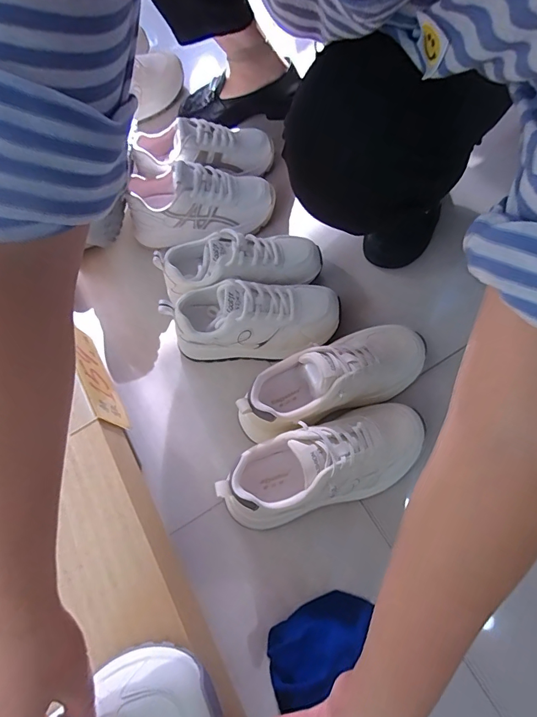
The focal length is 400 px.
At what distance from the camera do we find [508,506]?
0.756 ft

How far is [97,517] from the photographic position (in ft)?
1.400

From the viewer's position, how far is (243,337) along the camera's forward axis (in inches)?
20.74

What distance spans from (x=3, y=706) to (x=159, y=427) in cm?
33.0

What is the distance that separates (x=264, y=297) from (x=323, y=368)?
0.140 metres

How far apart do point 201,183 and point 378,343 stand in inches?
13.48

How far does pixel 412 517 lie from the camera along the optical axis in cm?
27.3

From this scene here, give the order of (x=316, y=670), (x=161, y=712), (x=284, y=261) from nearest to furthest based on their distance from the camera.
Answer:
(x=161, y=712) → (x=316, y=670) → (x=284, y=261)

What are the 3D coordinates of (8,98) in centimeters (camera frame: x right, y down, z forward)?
(-11.3, -11.3, 17.5)

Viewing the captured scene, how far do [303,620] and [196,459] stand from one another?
0.224 m

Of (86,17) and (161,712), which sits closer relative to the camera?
(86,17)

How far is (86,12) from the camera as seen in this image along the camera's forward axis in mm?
182

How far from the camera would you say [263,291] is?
1.721 ft

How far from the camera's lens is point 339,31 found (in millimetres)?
263

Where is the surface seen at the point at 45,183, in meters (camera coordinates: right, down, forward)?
(-0.111, -0.087, 0.199)

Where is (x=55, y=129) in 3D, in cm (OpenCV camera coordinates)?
(-9.9, -10.7, 18.8)

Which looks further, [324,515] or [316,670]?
[324,515]

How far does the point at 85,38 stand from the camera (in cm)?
18.7

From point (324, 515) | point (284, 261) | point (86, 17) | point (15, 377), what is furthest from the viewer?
point (284, 261)

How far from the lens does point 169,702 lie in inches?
12.50

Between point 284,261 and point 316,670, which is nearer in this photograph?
point 316,670

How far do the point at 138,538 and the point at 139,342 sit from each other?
320 millimetres

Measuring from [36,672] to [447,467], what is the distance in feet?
0.961
